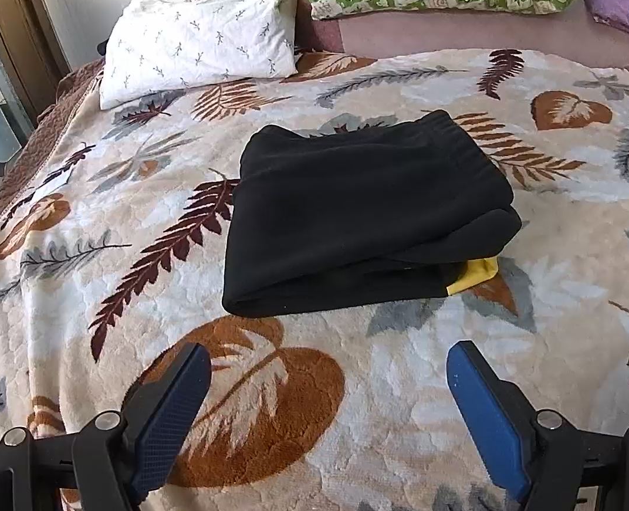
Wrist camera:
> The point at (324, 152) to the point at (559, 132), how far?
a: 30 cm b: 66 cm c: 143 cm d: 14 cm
a
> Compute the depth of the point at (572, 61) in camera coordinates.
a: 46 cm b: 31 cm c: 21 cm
a
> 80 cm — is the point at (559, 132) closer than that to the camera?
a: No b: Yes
b
